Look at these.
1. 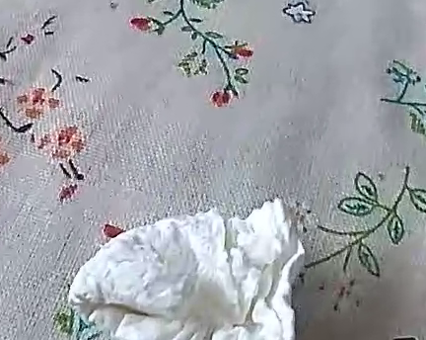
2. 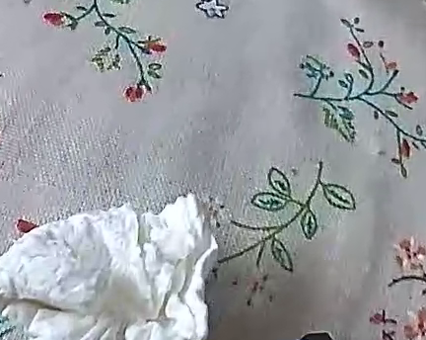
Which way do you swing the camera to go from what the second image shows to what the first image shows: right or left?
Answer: Left.
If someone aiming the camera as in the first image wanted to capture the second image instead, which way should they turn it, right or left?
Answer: Right.
